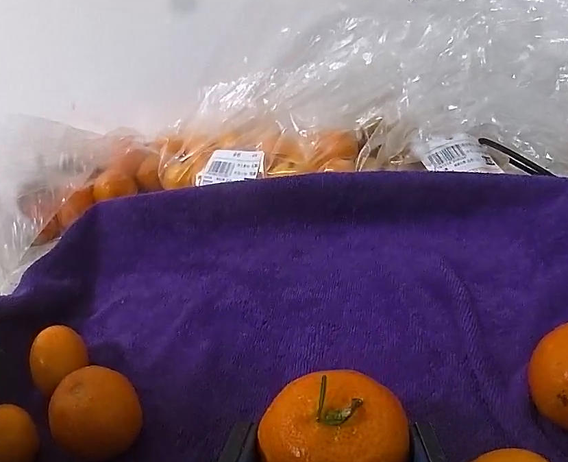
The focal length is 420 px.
distance the stemmed mandarin at (334, 453) to the point at (50, 203) - 311 millimetres.
distance between the purple towel at (325, 285) and the point at (314, 348) - 43 millimetres.
depth of the point at (312, 224) - 249 millimetres.
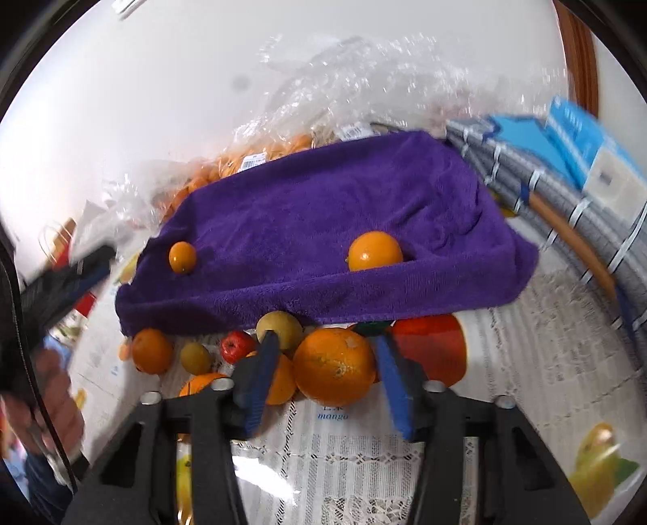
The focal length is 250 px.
distance the point at (132, 381) to the larger orange at (374, 250) - 243 millimetres.
distance between the big orange at (334, 366) and the red fruit at (237, 345) - 68 millimetres.
depth of the red fruit at (237, 345) - 142 millimetres.
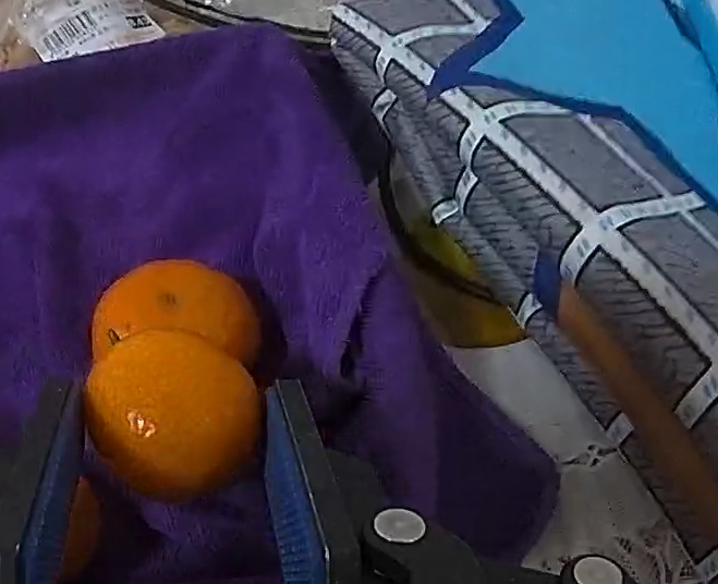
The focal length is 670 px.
distance the point at (463, 533) to the point at (445, 574) - 69 millimetres.
distance between the point at (351, 277) and the point at (201, 392) - 58 millimetres.
depth of the point at (351, 277) - 151 millimetres.
